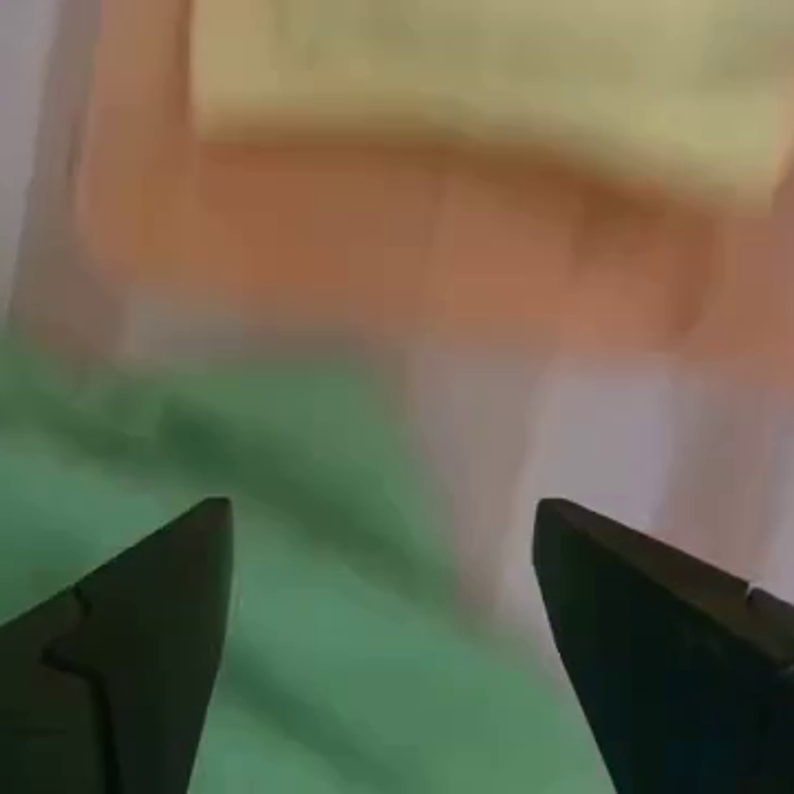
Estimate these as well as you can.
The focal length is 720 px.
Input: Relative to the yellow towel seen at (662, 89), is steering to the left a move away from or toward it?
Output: away from
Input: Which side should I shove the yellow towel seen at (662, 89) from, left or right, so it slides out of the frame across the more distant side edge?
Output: right
